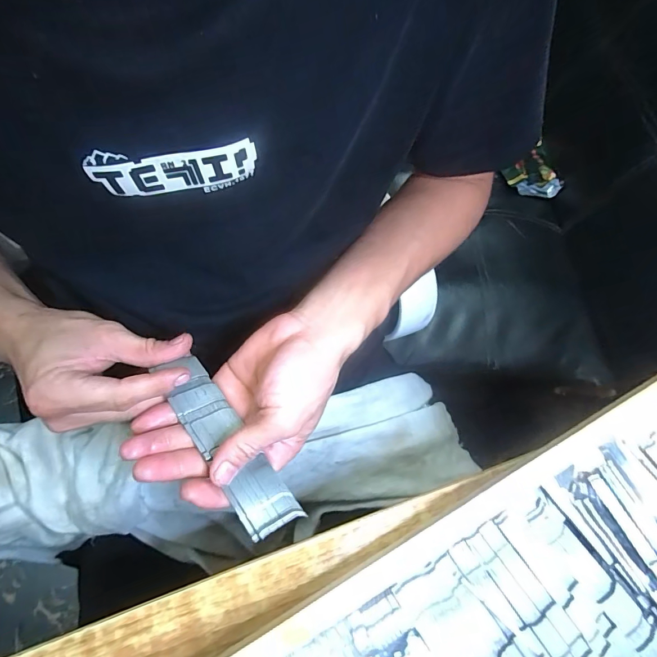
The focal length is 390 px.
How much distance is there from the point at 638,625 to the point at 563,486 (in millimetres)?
70

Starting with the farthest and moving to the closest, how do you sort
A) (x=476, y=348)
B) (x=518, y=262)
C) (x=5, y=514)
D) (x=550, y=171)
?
(x=550, y=171), (x=518, y=262), (x=476, y=348), (x=5, y=514)

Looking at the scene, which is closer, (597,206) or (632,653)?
(632,653)

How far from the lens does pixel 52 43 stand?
0.529 ft

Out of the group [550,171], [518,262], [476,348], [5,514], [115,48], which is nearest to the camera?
[115,48]

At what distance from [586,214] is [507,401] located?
1.507 feet

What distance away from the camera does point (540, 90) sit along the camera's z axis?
11.36 inches

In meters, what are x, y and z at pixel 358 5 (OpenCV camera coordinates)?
(0.014, -0.155, 0.190)

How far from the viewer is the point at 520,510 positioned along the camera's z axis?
0.24 metres

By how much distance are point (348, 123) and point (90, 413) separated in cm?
24.9

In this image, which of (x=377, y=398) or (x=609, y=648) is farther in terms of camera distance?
(x=377, y=398)

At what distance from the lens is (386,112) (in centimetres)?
24.8

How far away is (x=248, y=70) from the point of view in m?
0.19

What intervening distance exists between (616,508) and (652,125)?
0.83 metres

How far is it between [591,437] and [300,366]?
194 millimetres

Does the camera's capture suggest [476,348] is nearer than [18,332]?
No

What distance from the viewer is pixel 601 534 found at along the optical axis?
23.1 centimetres

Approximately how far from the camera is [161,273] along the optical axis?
0.32 m

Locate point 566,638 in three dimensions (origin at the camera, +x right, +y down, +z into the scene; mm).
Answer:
(122, 159, 206)

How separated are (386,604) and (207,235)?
0.879 feet

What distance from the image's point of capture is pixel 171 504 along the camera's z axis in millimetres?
378

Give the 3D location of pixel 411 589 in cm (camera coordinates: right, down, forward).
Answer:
(4.4, 13.9, 21.1)

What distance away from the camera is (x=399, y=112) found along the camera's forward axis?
0.832 feet
